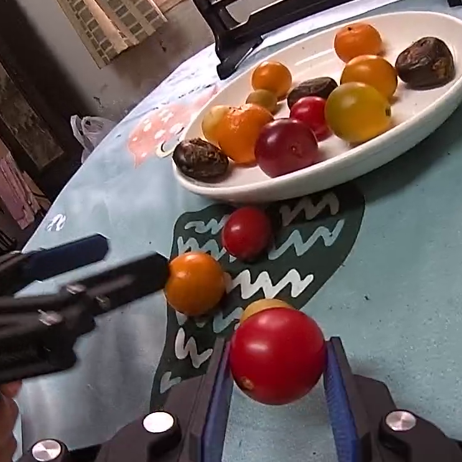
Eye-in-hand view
Measuring each object's horizontal distance from the right edge of the image, which is farther, the dark wrinkled fruit @ column 426, row 63 or the red tomato @ column 277, row 350?
A: the dark wrinkled fruit
B: the red tomato
B
Reading the image from its top edge downward, does the dark wrinkled fruit @ column 426, row 63 come after the red tomato @ column 277, row 350?
A: no
B: yes
A
Copying the photo's arrangement of the red tomato @ column 277, row 350 and the dark wrinkled fruit @ column 426, row 63 onto a shelf, which side would the red tomato @ column 277, row 350 occupy, left or right?
A: right
B: left
B
Taking image rows numbered from the top, is the row of the red tomato @ column 277, row 350 minus the row of the dark wrinkled fruit @ column 426, row 63 positive or negative?
A: positive
B: negative
A
